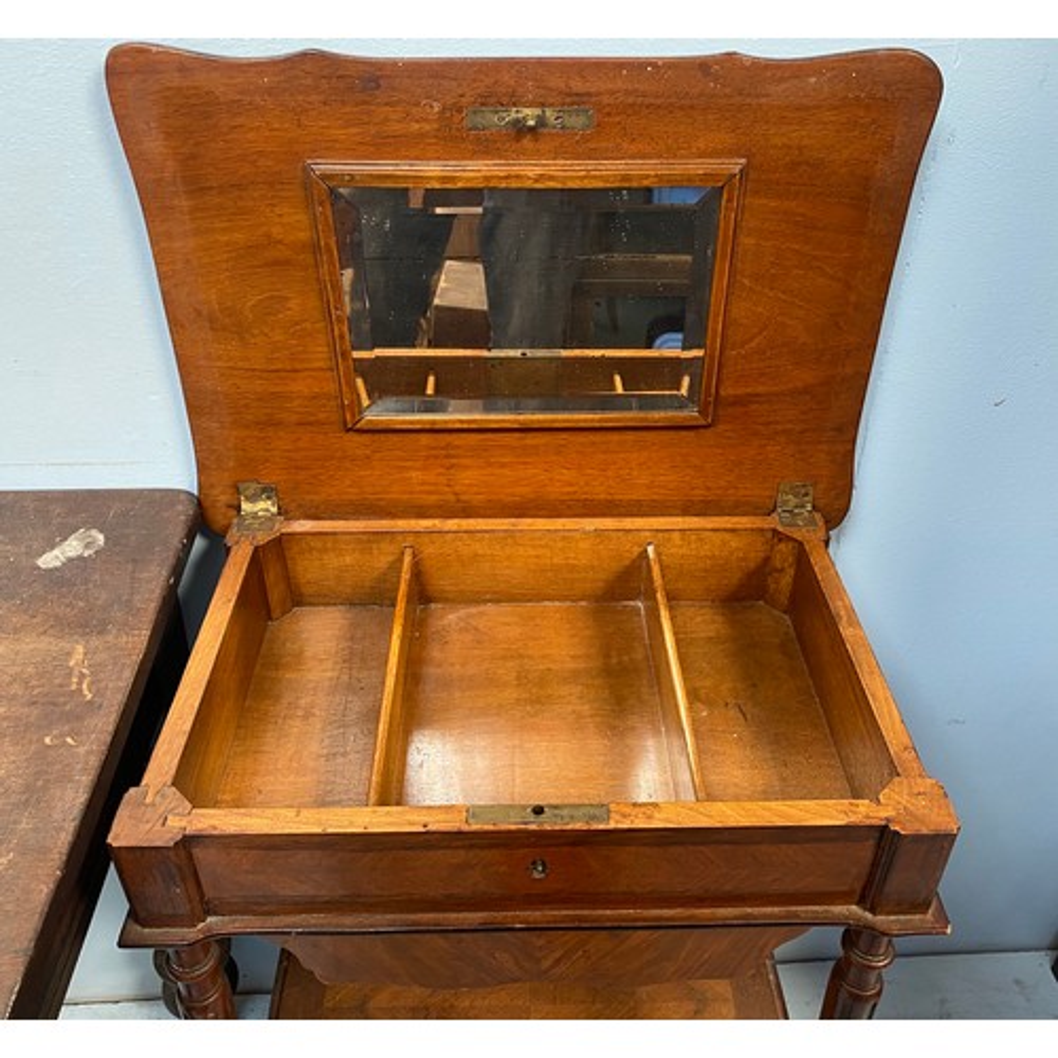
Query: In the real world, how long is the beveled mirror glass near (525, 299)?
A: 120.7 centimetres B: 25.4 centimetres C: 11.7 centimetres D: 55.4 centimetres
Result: B
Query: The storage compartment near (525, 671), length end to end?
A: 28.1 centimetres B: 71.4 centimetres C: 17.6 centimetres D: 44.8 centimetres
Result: D
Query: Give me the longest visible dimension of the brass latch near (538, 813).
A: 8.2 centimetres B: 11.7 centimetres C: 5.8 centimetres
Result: A
